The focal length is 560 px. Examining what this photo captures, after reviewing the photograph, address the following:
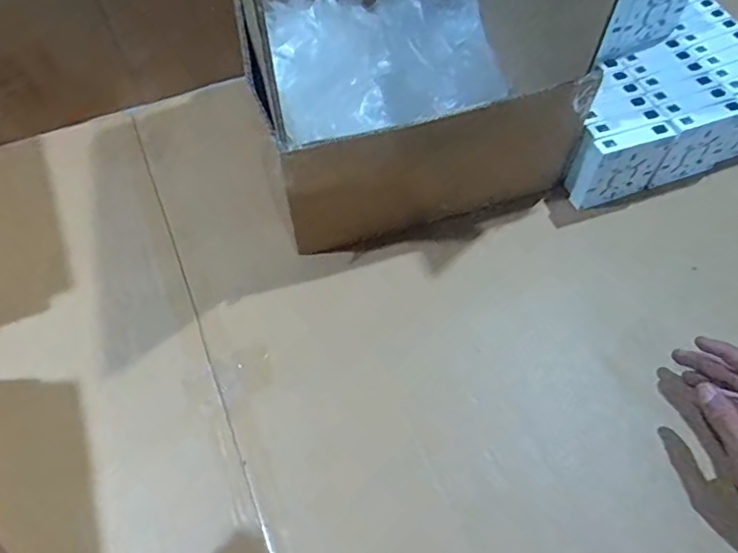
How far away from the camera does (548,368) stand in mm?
524

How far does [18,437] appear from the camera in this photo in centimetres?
49.5

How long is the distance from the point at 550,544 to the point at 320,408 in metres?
0.217

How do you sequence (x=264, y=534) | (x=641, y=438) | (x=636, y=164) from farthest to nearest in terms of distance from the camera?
(x=636, y=164)
(x=641, y=438)
(x=264, y=534)

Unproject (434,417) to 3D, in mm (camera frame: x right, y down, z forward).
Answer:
(58, 125, 496)

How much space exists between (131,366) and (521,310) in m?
0.380

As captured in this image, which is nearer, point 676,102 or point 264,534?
point 264,534

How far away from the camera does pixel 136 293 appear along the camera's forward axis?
565 mm

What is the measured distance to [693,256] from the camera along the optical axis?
63.0 centimetres

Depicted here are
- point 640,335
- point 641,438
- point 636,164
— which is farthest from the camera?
point 636,164

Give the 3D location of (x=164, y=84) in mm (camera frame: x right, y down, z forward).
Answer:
(-245, -231, 672)

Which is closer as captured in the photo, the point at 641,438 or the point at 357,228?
the point at 641,438

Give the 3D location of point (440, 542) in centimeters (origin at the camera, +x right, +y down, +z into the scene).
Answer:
(5.8, 21.5, 45.2)

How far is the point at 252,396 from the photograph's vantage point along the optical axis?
50.6 centimetres

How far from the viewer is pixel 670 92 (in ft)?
2.032

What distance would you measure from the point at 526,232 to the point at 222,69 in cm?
39.4

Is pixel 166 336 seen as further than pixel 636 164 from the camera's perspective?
No

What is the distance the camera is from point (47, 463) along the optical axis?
501mm

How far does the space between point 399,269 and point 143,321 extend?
0.849 ft

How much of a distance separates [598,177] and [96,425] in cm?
54.7

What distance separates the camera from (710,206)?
65.3cm

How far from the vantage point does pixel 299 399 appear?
50.4 cm

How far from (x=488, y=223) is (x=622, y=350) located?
196 mm
